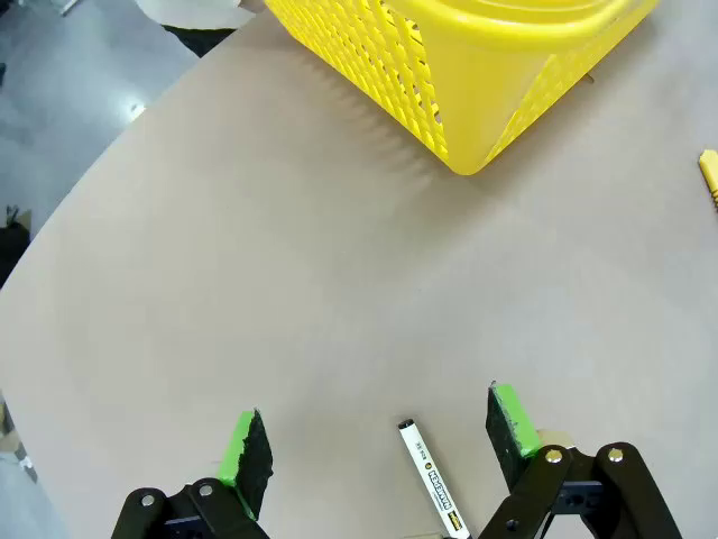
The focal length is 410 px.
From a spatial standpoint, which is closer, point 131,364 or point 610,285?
point 610,285

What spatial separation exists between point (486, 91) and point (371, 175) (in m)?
0.147

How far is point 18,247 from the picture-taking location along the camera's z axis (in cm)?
135.3

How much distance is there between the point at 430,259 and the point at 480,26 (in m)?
0.182

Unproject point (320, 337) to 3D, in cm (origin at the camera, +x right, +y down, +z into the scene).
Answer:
(-2.3, 4.0, 25.3)

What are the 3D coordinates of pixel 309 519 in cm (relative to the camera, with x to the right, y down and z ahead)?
(-3.2, 16.3, 23.6)

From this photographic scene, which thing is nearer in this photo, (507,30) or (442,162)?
(507,30)

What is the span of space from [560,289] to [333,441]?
0.564 feet

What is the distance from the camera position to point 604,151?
239mm

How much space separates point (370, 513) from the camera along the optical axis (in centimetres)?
23.0

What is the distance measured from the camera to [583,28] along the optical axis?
0.067 metres

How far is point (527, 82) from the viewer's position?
11.7cm

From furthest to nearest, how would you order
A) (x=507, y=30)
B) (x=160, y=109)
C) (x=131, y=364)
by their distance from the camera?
(x=160, y=109) > (x=131, y=364) > (x=507, y=30)

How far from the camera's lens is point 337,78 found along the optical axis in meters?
0.279

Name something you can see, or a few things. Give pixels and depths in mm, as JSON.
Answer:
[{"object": "black-and-white marker", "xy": [432, 484], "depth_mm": 223}]

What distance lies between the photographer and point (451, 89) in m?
0.128

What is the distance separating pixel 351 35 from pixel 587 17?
0.430 feet

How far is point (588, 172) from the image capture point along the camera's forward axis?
0.785ft
